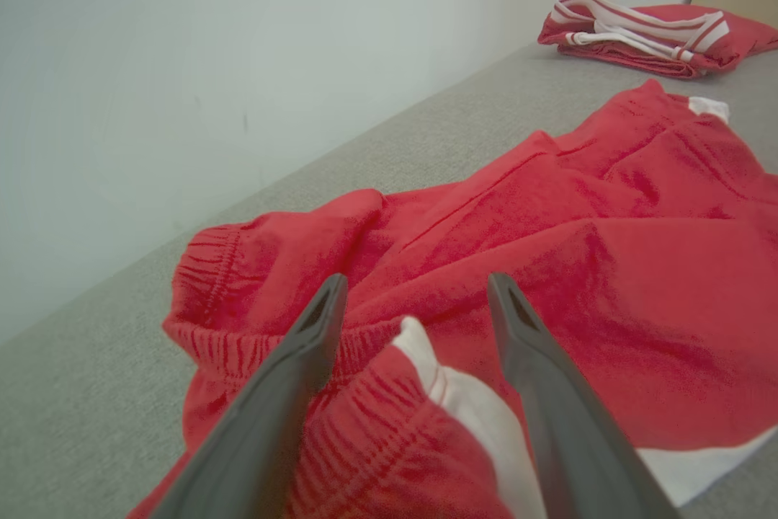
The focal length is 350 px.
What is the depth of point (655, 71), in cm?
30.6
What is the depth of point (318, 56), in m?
0.40
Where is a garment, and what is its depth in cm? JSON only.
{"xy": [676, 40], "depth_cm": 29.1}
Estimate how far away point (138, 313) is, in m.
0.18
